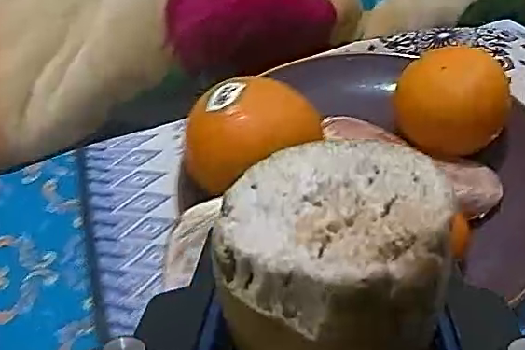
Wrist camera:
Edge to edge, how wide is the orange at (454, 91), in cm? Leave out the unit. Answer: 6.1
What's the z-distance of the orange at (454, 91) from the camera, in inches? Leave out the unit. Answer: 11.2
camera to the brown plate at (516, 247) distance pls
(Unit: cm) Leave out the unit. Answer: 25.3
